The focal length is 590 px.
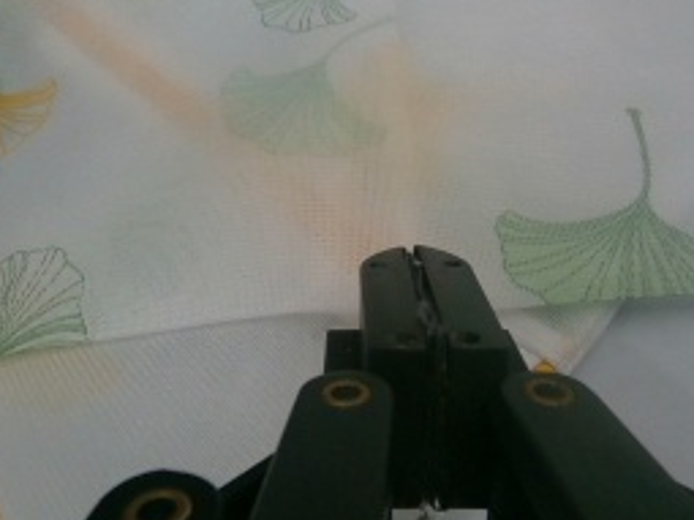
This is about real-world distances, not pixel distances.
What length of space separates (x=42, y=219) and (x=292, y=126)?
0.07m

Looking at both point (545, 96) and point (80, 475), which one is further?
point (545, 96)

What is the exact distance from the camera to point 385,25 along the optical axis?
0.18 meters

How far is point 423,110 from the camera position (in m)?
0.16

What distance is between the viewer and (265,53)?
0.18 m

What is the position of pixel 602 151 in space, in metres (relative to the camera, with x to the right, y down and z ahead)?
(0.064, -0.027, 0.146)

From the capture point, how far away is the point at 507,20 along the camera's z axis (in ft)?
0.56

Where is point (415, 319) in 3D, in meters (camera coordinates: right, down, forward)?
(0.010, 0.008, 0.082)

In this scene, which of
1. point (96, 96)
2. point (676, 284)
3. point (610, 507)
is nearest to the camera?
point (610, 507)

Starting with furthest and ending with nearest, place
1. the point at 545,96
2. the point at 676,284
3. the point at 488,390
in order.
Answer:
the point at 545,96 > the point at 676,284 > the point at 488,390

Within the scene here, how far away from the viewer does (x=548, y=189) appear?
0.14 m

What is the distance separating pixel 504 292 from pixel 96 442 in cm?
9.7

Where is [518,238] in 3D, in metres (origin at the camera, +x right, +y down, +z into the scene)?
(0.040, -0.005, 0.138)

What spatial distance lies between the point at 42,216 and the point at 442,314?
132mm

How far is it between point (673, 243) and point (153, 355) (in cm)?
12.2

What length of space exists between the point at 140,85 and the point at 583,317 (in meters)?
0.14

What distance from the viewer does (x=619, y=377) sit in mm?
119

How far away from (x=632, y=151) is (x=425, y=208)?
5.3 cm

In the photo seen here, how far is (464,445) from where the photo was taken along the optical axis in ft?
0.25

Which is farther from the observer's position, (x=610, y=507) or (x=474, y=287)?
(x=474, y=287)

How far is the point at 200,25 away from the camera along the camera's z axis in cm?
19.3

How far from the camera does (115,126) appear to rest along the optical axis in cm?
17.8
